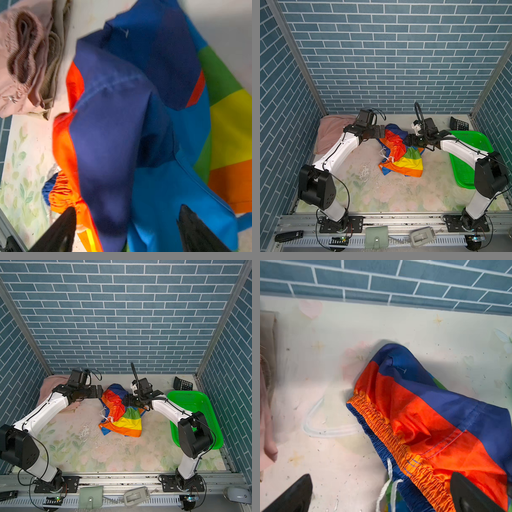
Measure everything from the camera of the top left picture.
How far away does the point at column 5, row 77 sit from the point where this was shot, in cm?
approx. 35.0 cm
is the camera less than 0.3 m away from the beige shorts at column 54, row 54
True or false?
false
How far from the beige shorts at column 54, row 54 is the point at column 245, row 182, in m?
approx. 0.442 m
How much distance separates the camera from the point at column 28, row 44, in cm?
approx. 32.4 cm
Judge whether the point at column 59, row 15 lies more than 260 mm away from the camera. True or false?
true
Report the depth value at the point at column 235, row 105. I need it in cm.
approx. 17.0 cm
